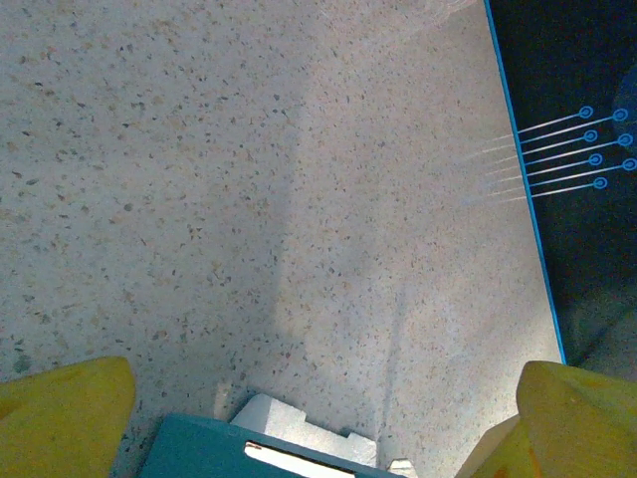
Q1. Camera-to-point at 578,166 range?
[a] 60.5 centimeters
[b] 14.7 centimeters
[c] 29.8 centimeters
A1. [a]

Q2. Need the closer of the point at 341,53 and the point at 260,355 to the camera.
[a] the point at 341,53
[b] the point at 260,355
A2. [b]

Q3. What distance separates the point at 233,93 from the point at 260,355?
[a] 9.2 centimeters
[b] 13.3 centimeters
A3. [b]

